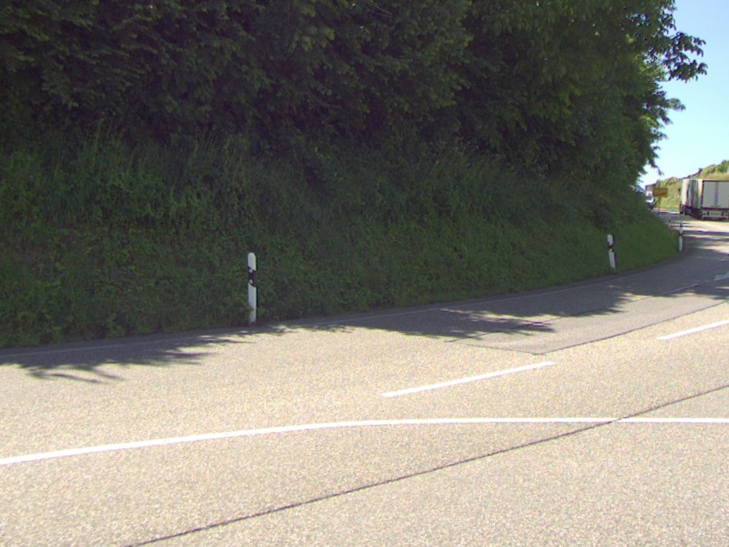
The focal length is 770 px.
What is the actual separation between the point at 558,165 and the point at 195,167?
19238mm

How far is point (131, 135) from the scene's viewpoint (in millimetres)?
13602

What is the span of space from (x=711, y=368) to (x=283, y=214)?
26.7 feet

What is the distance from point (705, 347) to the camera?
10.1 metres

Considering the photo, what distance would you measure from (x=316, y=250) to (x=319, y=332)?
4587mm

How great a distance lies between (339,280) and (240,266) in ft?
7.08

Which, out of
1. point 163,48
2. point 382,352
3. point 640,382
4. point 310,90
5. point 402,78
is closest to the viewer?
point 640,382

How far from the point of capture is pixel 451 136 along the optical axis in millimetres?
21580

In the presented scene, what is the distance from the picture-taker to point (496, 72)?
74.9 feet

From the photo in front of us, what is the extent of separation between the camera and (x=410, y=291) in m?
15.1

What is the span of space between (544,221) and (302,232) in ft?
36.7

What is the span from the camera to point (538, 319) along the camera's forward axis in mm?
12220

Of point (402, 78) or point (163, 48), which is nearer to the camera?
point (163, 48)

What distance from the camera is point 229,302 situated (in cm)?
1195

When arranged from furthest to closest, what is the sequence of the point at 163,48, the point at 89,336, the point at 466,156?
1. the point at 466,156
2. the point at 163,48
3. the point at 89,336

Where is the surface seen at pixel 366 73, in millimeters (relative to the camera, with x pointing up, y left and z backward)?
(4413, -22, -17551)

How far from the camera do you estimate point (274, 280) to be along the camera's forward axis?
13319 millimetres

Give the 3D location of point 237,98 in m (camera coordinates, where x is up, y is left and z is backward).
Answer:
(3.41, 2.59, -15.29)

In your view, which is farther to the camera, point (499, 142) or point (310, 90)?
point (499, 142)

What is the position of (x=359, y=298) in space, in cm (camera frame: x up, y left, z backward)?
(-42, 12, -1389)

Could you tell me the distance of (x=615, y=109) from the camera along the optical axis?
29.9 m

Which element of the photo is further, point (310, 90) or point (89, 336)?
point (310, 90)

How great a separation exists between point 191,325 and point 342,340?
2.43m
